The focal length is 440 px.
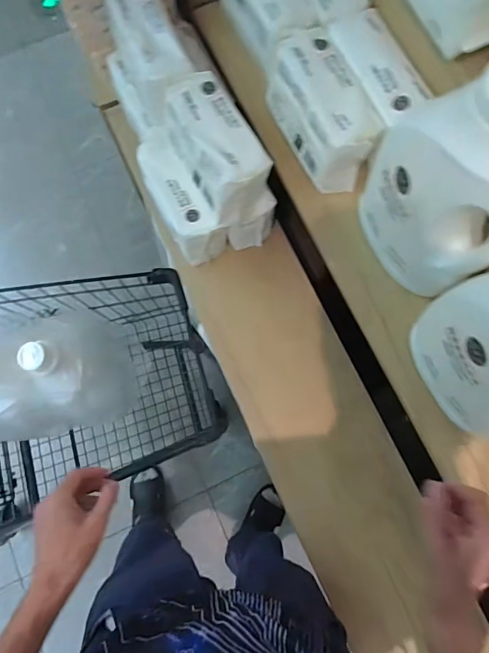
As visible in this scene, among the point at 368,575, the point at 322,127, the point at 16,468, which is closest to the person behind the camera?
the point at 322,127

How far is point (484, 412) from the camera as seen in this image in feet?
1.64

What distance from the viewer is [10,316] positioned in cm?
79.0

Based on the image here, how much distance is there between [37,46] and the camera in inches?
67.88

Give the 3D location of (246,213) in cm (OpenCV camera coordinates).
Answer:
(0.3, -16.6, 64.2)

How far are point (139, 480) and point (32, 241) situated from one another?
90.9 cm

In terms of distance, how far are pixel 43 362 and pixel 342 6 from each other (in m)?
0.70

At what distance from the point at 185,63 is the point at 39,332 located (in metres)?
0.49

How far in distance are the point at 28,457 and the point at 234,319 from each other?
639 mm

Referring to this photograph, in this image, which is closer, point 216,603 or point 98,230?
point 216,603

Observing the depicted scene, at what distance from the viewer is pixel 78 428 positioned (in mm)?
993

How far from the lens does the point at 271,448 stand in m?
0.69

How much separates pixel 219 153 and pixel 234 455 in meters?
1.00

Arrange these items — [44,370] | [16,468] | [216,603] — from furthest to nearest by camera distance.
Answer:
[16,468], [44,370], [216,603]

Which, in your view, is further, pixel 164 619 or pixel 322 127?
pixel 322 127

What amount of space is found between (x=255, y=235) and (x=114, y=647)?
586mm

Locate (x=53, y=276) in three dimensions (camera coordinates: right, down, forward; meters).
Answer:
(-0.662, -0.172, 1.523)

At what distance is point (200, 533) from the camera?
129.5 cm

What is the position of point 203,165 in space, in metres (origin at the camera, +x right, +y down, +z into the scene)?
(-0.056, -0.222, 0.605)

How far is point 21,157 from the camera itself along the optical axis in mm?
1683

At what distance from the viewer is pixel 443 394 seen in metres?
0.55

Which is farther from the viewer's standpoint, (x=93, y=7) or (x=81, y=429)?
(x=81, y=429)

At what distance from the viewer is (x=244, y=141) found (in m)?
0.59
